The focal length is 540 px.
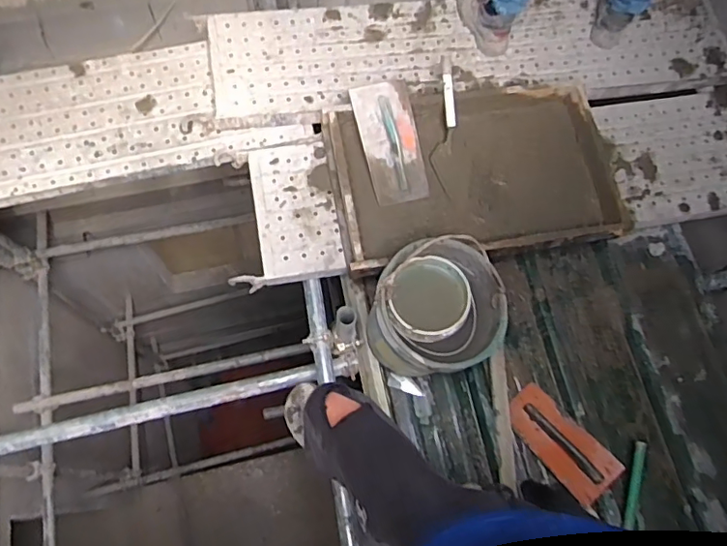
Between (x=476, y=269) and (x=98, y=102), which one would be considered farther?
(x=98, y=102)

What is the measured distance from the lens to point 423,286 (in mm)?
1330

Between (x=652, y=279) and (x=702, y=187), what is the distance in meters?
0.33

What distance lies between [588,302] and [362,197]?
77.4 centimetres

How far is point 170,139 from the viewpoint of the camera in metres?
1.61

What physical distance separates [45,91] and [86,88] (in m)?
0.12

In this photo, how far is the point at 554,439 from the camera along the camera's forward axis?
4.904 ft

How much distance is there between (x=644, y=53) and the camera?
1857mm

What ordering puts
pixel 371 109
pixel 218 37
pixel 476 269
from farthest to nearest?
pixel 218 37
pixel 371 109
pixel 476 269

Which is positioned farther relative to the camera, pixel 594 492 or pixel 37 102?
pixel 37 102

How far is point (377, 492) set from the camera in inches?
29.79

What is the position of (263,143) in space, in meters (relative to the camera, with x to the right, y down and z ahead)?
(-0.301, -0.388, 1.626)

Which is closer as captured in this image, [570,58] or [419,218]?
[419,218]

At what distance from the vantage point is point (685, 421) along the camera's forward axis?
156.4 centimetres

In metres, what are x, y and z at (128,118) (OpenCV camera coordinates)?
(-0.710, -0.465, 1.633)

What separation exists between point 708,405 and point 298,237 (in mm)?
1283

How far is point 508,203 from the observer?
5.204ft

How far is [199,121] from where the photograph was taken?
1612 mm

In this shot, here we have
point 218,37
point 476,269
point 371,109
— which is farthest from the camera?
point 218,37

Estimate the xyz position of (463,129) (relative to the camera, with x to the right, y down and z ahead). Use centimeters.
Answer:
(29.4, -42.3, 159.2)

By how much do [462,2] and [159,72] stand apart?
99.6cm

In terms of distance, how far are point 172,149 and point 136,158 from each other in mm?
105

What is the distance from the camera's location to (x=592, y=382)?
5.203ft
